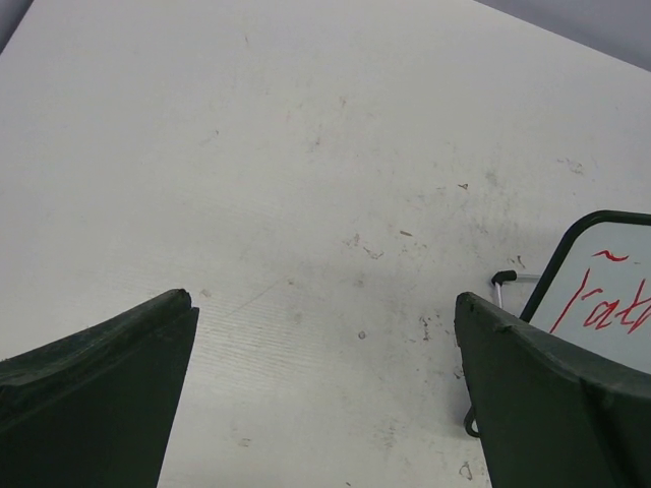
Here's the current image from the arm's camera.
Relative to the camera, the spot at (520, 383) sits at a depth of 9 centimeters.
In this image, the depth of the spot at (564, 167) is roughly 51 centimeters.
Comparing how far the spot at (222, 271) and the spot at (598, 147) are from the camera, the nearer is the spot at (222, 271).
From the viewpoint of this photo, the spot at (450, 351) is 40 centimeters away.
The range offset of the spot at (644, 161) beyond the spot at (159, 127) is 14 centimeters.
The direct distance between the spot at (520, 383) and the spot at (159, 127) works out to 39 centimeters.
